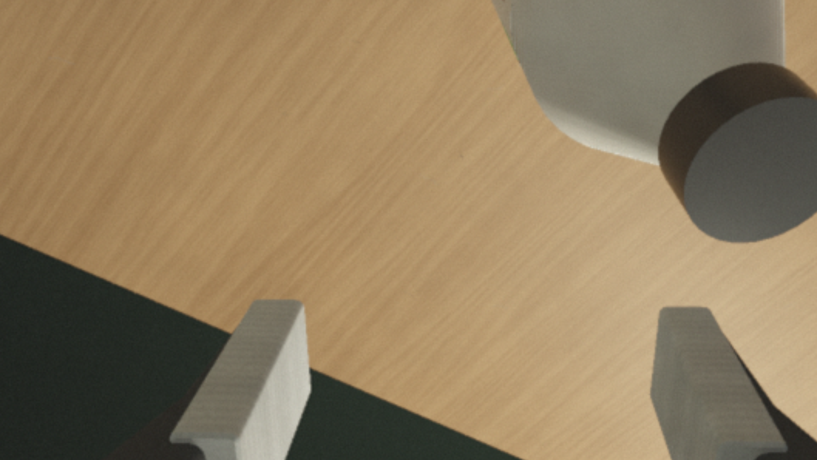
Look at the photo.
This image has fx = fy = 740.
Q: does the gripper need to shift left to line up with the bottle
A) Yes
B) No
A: B
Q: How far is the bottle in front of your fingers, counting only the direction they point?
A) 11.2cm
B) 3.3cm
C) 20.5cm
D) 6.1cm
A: B
